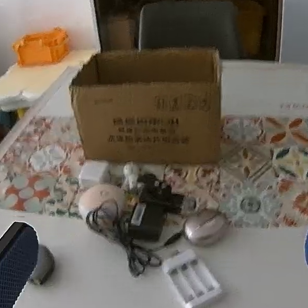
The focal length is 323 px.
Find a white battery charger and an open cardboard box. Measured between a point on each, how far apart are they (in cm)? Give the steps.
White battery charger: at (192, 283), depth ≈ 35.1 cm
Open cardboard box: at (149, 110), depth ≈ 47.8 cm
Offset across the image ≈ 21.8 cm
Depth offset = 47.8 − 35.1 = 12.7 cm
Distance = √(offset across the image² + depth offset²) = √(21.8² + 12.7²) = 25.2 cm
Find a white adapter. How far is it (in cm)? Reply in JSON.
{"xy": [95, 174], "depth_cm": 49.2}
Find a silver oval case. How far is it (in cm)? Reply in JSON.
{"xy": [205, 228], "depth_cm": 39.4}
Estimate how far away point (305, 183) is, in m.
0.481
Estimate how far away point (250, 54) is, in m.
1.516
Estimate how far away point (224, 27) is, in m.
1.150
